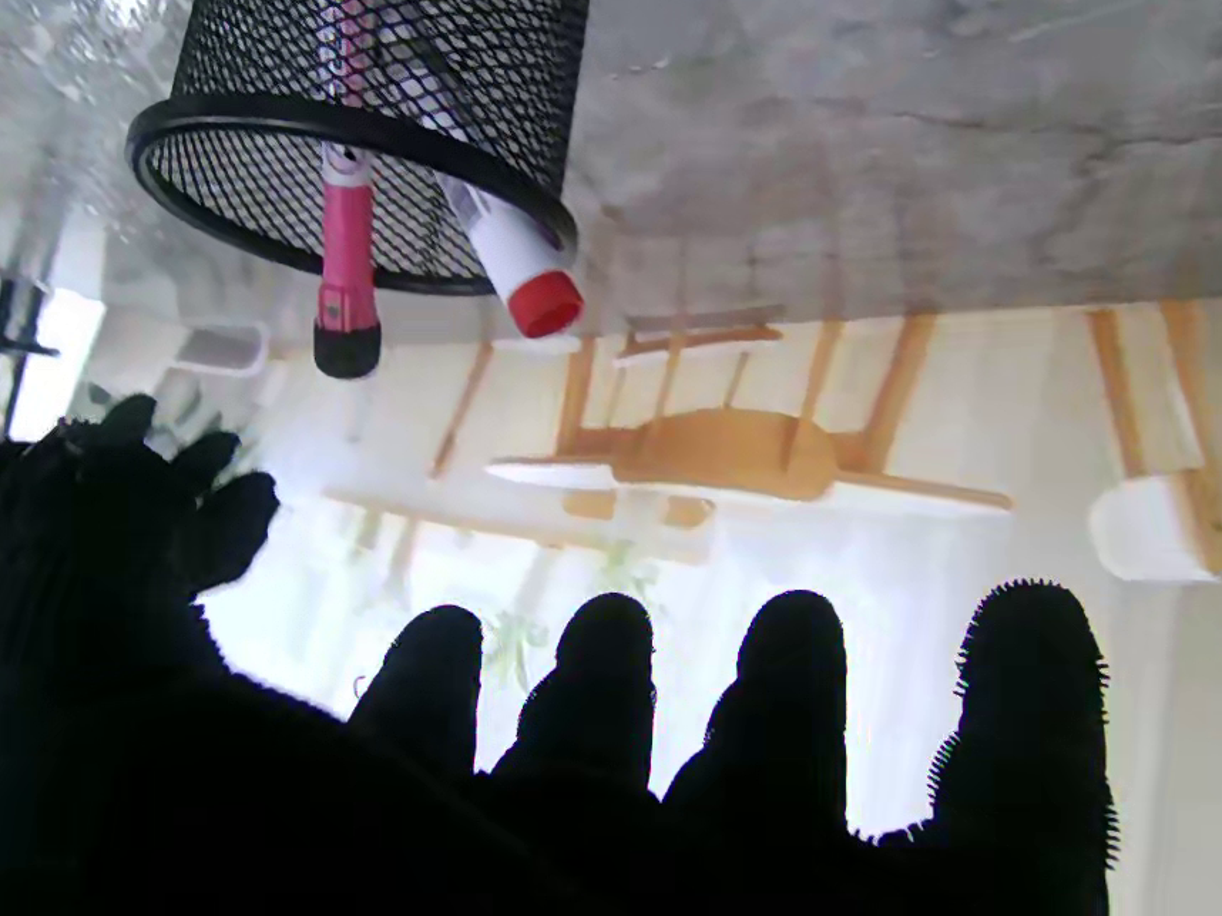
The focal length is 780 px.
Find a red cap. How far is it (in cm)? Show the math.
Pixel: (549, 301)
Edges: (514, 321), (577, 289)
Span in the image = √((577 − 514)² + (321 − 289)²) = 71 px
True span ≈ 1.4 cm
Depth = focal length × true span / span in the image = 780 × 1.4 / 71 = 15.4 cm
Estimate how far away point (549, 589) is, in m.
0.566
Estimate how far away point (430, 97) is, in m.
0.136
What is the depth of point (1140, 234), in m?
0.314
